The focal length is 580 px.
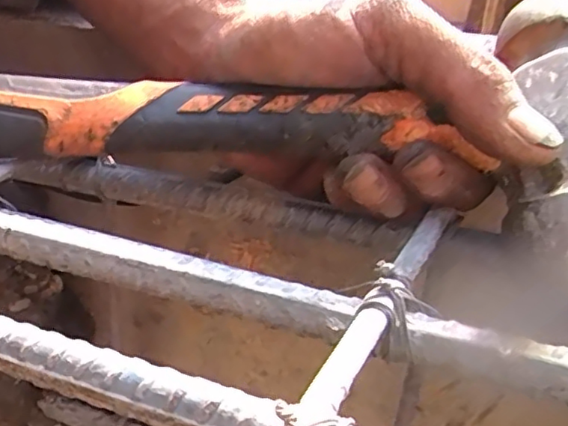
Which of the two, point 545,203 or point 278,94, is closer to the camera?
point 545,203

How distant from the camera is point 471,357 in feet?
0.522

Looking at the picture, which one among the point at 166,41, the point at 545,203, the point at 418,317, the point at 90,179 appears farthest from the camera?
the point at 90,179

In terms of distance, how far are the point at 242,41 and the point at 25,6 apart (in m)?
0.179

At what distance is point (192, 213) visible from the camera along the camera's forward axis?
254 millimetres

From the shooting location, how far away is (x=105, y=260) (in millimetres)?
182

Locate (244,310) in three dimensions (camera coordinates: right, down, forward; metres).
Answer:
(-0.012, 0.029, 0.173)

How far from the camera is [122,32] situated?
252 mm

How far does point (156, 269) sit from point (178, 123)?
0.059 meters

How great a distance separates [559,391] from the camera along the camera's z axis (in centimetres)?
15.6

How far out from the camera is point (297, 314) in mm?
169

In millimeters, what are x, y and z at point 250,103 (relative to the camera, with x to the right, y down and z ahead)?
(-13, -39, 210)

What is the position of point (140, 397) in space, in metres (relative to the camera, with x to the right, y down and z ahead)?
(-0.034, 0.044, 0.135)

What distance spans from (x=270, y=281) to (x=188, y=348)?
0.665ft

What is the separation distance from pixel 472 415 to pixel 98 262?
22.6 cm

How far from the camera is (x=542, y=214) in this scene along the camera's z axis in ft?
0.618

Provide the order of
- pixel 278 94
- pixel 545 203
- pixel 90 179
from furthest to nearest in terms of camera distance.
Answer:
pixel 90 179 > pixel 278 94 > pixel 545 203

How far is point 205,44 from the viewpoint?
219mm

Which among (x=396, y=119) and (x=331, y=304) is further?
(x=396, y=119)

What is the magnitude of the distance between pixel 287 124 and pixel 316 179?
0.103 feet

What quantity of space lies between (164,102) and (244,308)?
0.087 m

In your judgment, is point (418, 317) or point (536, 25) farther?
point (536, 25)

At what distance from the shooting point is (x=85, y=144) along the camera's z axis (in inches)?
8.30
